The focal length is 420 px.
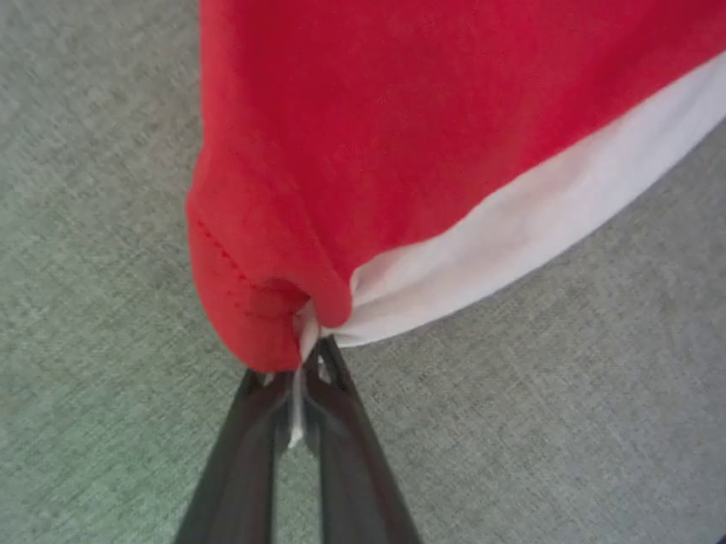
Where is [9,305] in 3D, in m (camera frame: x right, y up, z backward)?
(-0.080, -0.008, -0.085)

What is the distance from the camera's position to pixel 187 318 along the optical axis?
93 mm

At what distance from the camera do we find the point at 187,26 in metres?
0.087

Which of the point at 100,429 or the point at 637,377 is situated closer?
the point at 100,429

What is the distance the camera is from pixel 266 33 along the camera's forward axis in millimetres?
83

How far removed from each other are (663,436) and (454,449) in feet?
0.232

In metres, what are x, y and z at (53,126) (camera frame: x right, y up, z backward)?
(-0.069, 0.033, -0.084)

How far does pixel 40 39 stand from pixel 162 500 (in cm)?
11.2

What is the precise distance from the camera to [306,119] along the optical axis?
0.089 m

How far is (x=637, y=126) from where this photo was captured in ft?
0.339

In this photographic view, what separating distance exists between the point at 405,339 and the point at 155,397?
0.062 metres

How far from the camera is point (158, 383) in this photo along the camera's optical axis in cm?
9.3

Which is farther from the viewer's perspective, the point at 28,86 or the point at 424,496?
the point at 424,496

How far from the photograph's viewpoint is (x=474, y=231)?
0.099 m

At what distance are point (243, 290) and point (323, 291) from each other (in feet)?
0.056

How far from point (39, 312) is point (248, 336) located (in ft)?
0.166

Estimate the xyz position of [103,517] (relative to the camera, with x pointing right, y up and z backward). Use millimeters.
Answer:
(-64, -61, -94)

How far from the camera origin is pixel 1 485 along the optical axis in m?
0.089

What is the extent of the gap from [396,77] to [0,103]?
0.291 ft

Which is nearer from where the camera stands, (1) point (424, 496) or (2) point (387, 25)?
(2) point (387, 25)

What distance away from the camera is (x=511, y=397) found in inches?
4.53
